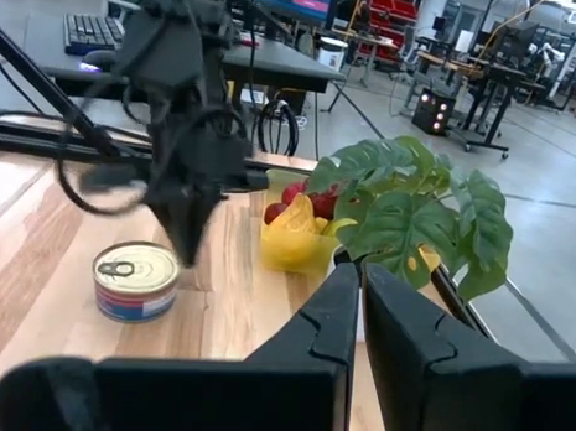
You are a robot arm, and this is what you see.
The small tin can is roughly 3.1 in across.
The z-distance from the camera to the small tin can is 15.7 in.
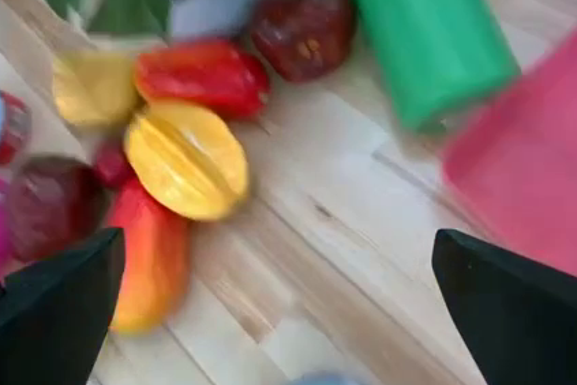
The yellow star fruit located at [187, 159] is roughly 4.0 in across.
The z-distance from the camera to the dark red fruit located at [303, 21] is 11.7 in.
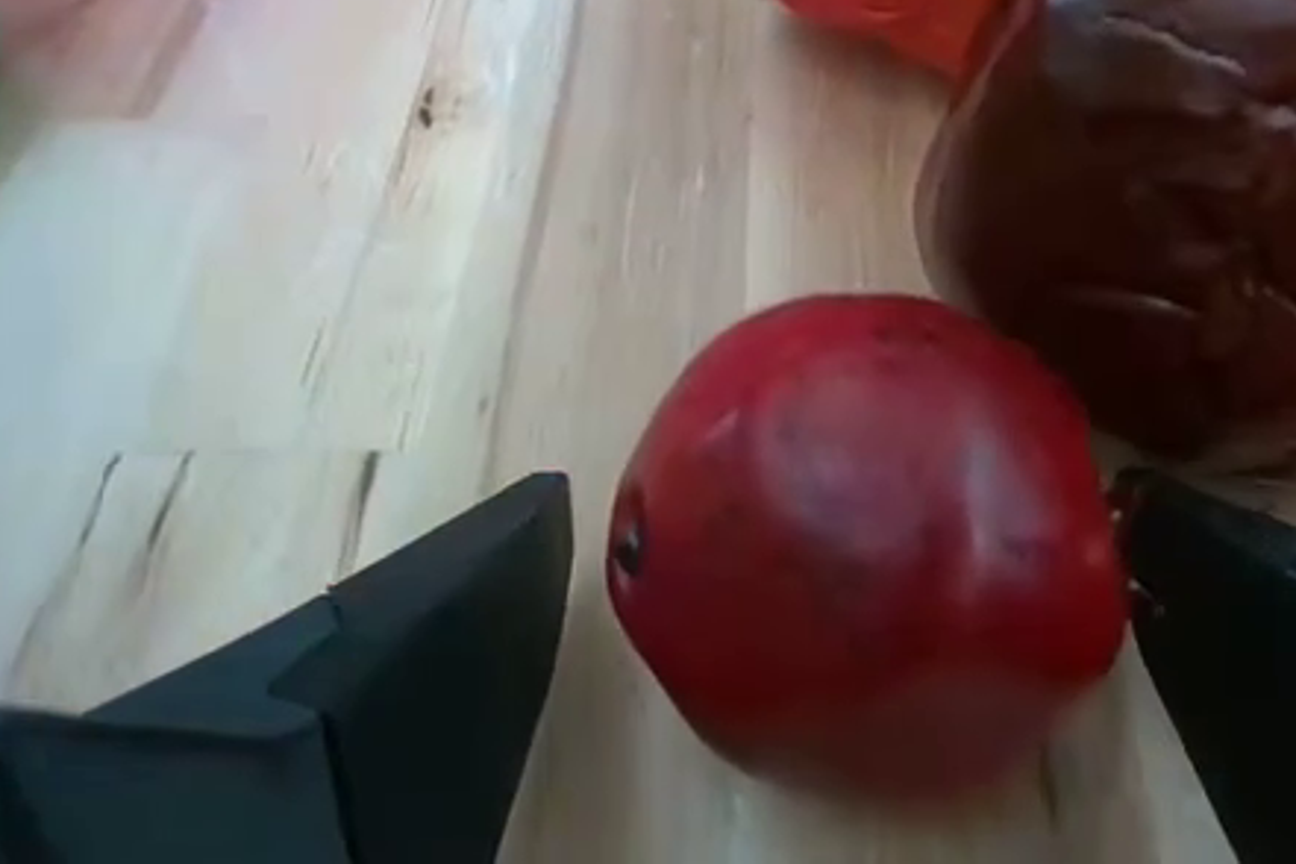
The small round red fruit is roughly 1.7 in across.
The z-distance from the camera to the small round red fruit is 3.0 in.
